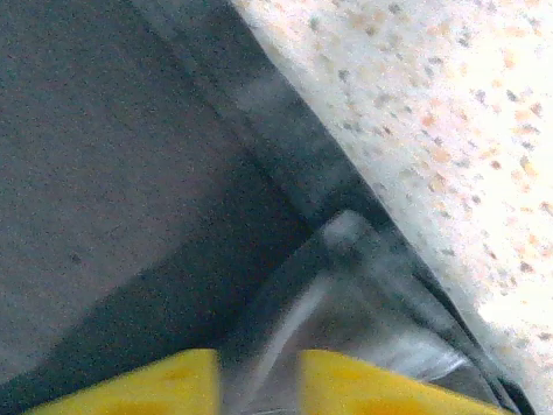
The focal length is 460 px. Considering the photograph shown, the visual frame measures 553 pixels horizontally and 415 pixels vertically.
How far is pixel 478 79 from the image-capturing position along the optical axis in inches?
4.56

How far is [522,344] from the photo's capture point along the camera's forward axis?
5.61 inches

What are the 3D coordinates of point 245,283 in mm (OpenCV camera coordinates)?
(-10, 25, 152)

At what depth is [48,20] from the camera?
0.432 feet

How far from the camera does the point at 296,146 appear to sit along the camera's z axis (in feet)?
0.434

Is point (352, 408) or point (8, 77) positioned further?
point (8, 77)

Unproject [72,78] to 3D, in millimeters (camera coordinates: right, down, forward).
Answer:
(-63, -40, 138)

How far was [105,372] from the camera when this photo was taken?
0.185 meters

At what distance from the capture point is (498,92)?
11.6 cm

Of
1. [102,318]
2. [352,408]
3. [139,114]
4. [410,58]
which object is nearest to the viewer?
[352,408]

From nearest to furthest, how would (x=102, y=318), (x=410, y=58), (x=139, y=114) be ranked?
(x=410, y=58) → (x=139, y=114) → (x=102, y=318)

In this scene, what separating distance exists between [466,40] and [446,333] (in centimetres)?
8.2

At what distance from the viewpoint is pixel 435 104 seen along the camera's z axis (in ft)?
0.394

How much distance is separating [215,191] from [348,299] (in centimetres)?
5.2

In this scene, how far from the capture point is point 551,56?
4.36 inches

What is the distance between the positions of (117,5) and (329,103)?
0.066 metres

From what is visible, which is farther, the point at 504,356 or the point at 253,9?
the point at 504,356

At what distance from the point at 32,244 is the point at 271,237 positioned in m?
0.093

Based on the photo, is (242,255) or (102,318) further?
(102,318)

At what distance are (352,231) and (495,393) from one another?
0.071 m

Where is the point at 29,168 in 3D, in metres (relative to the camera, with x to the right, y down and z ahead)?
(-0.086, -0.014, 0.154)

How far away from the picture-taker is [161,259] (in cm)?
15.7

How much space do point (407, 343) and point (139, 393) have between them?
3.53 inches
